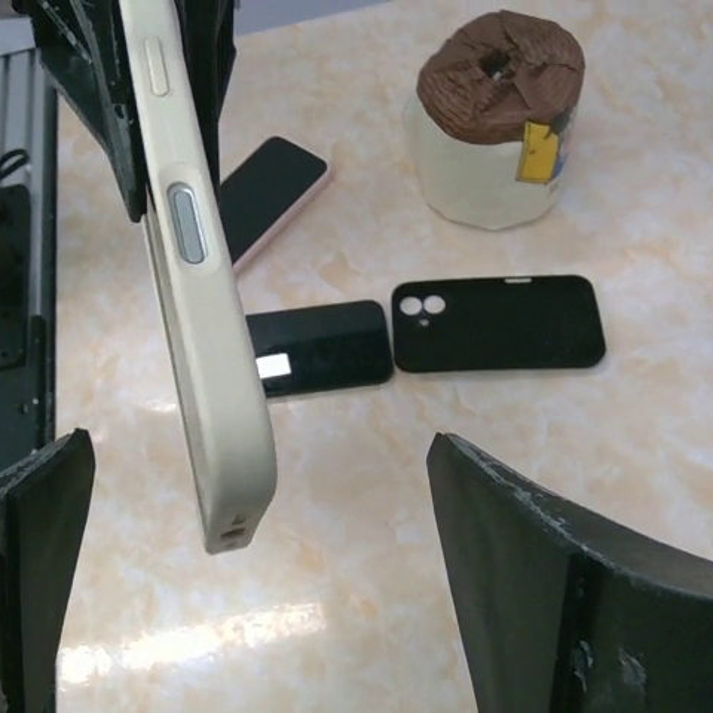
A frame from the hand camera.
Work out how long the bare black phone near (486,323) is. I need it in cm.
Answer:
15.1 centimeters.
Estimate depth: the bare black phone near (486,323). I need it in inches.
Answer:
19.3 inches.
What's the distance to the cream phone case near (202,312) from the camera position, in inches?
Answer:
4.4 inches.
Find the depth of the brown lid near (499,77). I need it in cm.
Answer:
45.8 centimeters.
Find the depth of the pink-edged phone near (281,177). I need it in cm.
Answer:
57.4 centimeters.
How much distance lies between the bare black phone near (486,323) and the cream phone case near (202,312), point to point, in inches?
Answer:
16.3 inches.
